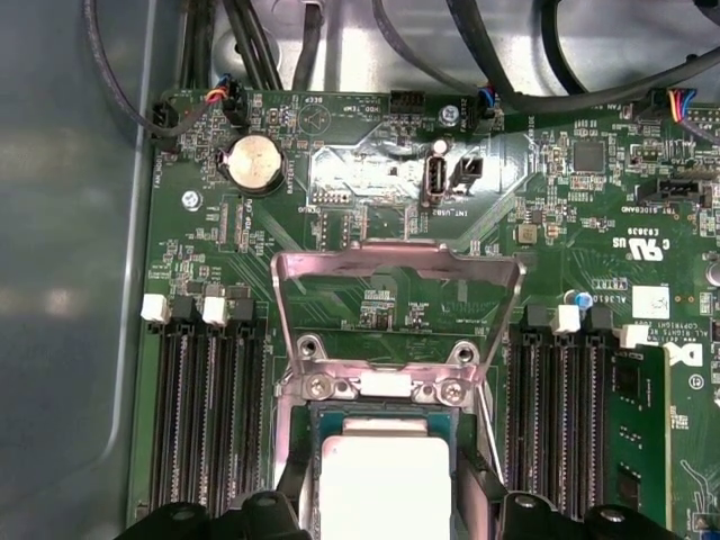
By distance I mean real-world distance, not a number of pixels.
distance from the spot at pixel (128, 356) to the spot at pixel (117, 161) is roughly 6.7 centimetres
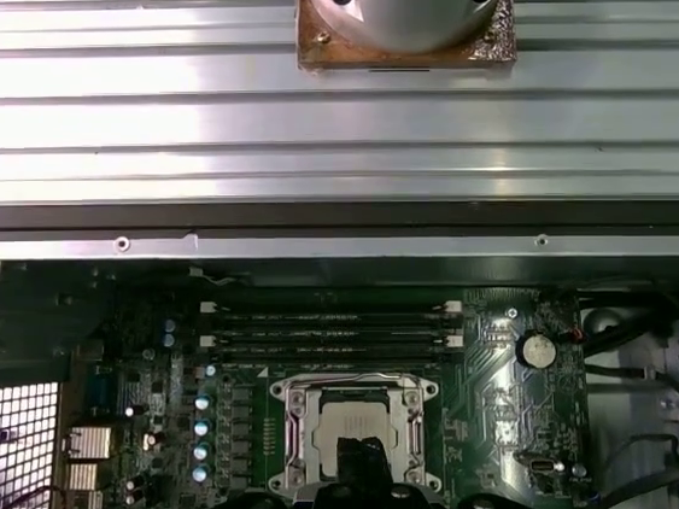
distance from the spot at pixel (42, 505) to the spot at pixel (168, 290) is roughly 13.4 centimetres
